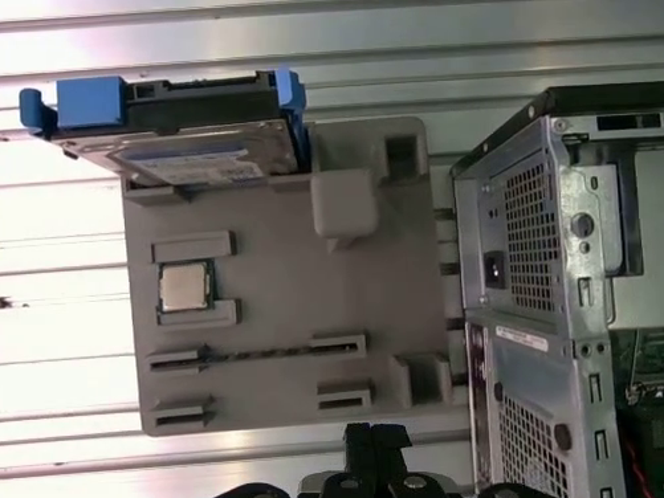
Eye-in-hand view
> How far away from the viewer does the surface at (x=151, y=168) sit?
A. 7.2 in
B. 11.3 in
B
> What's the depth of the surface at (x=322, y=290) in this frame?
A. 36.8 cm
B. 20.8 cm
A
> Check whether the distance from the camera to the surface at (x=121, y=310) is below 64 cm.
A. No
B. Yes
B
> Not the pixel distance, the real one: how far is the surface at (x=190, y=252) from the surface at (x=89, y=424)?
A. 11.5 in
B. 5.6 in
B
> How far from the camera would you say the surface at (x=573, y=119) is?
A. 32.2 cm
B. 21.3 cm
B
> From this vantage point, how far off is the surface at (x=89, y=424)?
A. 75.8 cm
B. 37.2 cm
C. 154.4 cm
B
